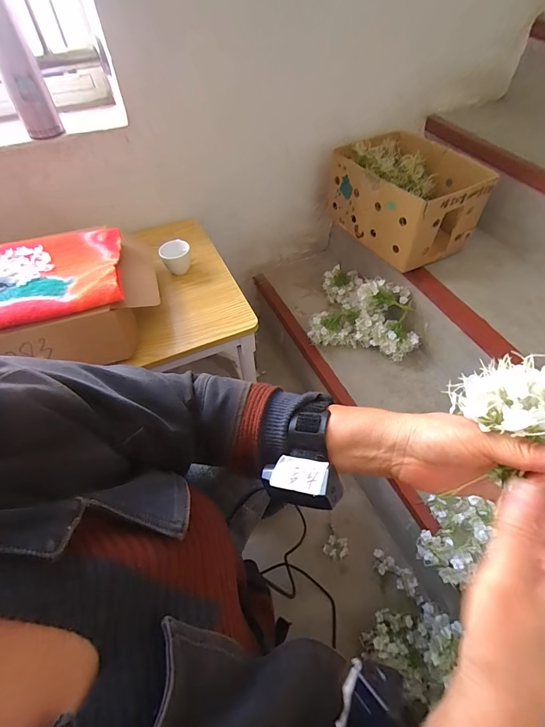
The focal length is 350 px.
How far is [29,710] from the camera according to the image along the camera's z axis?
0.145 metres

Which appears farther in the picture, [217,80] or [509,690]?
[217,80]

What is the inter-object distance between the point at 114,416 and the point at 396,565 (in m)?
0.736

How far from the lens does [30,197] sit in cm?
68.9

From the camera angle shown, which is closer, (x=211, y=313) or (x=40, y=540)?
(x=40, y=540)

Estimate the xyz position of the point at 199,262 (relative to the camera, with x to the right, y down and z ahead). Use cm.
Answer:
(-15.3, -21.2, 74.2)

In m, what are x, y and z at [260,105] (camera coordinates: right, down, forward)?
(-0.027, -0.584, 0.802)

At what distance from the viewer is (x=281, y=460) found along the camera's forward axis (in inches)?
12.73

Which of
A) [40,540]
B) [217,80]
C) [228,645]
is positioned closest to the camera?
[40,540]

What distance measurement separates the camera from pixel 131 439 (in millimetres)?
278

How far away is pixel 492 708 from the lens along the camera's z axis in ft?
0.607

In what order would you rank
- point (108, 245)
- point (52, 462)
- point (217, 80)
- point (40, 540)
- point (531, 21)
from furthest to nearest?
point (531, 21), point (217, 80), point (108, 245), point (52, 462), point (40, 540)

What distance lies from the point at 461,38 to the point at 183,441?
1240mm

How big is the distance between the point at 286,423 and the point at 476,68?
47.16 inches

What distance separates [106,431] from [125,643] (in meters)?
0.129

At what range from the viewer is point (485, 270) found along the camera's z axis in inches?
32.95

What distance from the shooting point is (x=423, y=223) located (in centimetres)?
72.9

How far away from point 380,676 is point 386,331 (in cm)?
69.7

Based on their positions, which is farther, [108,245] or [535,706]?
[108,245]

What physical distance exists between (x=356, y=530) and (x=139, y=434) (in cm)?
71.3

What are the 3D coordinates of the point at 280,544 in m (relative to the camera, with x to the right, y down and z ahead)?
(0.019, 0.403, 0.788)

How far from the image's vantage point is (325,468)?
0.979 feet

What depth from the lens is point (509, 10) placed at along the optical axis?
86.3 centimetres
